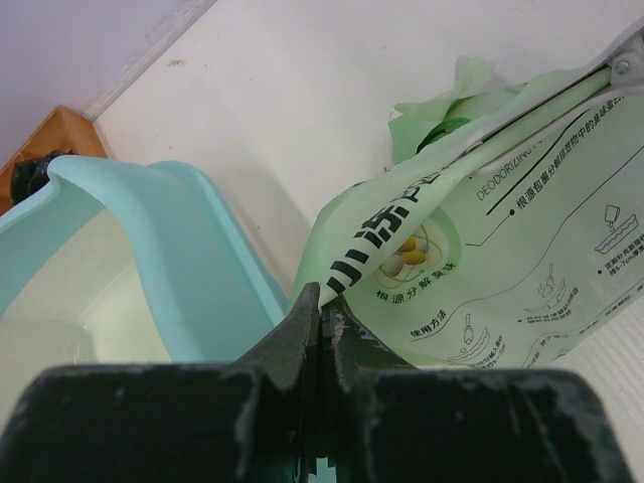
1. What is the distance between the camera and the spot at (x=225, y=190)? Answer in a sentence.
The picture puts the spot at (x=225, y=190) at a depth of 43.2 centimetres.
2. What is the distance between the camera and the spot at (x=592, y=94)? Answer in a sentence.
The picture puts the spot at (x=592, y=94) at a depth of 13.5 centimetres.
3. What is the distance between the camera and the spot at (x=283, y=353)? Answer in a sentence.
The picture puts the spot at (x=283, y=353) at a depth of 8.3 centimetres.
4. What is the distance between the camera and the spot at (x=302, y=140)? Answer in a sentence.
The picture puts the spot at (x=302, y=140) at a depth of 40.4 centimetres.
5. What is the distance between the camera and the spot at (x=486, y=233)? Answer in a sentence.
The picture puts the spot at (x=486, y=233) at a depth of 15.1 centimetres.
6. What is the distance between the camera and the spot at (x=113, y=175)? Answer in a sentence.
The picture puts the spot at (x=113, y=175) at a depth of 26.3 centimetres.
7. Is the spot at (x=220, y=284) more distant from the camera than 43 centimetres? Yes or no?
no
